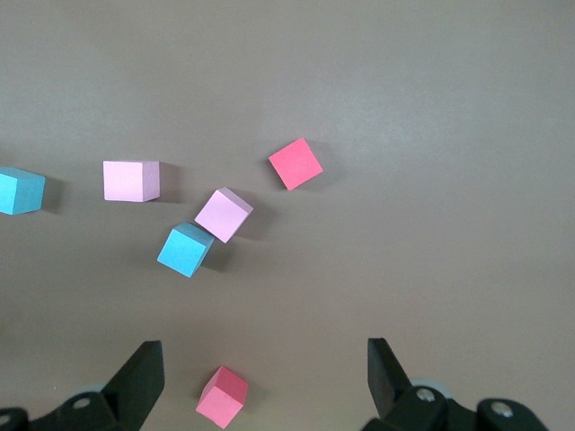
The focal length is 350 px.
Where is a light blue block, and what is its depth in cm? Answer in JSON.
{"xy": [186, 246], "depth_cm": 53.7}
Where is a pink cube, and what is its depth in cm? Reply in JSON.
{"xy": [130, 180], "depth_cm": 52.1}
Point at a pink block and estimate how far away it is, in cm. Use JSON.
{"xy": [296, 165], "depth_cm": 51.2}
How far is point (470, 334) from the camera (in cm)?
60.7
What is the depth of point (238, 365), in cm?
63.3
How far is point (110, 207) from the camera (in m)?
0.593
